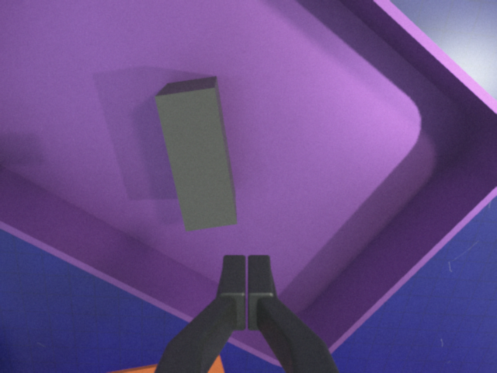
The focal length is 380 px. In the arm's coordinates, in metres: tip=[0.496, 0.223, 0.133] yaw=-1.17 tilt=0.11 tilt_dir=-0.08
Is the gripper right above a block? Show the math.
Block: at (198, 152)
Going straight down, the gripper lands at: (237, 157)
Offset right in the picture ≈ -0.022 m
Offset up in the picture ≈ 0.019 m
Picture right, in the arm's axes = (cos(yaw), sin(yaw)) = (cos(-1.17), sin(-1.17)) = (0.390, -0.921)
Picture up, in the arm's axes = (-sin(yaw), cos(yaw)) = (0.921, 0.390)
Move = offset right * picture right + offset up * picture up = -0.022 * (0.390, -0.921) + 0.019 * (0.921, 0.390) = (0.009, 0.028) m
Target = tip + move = (0.496, 0.223) + (0.009, 0.028) = (0.505, 0.251) m
Length of the move = sqrt(0.009^2 + 0.028^2) = 0.029 m
Lined up (within 0.02 m)? 0.029 >= 0.02, so no
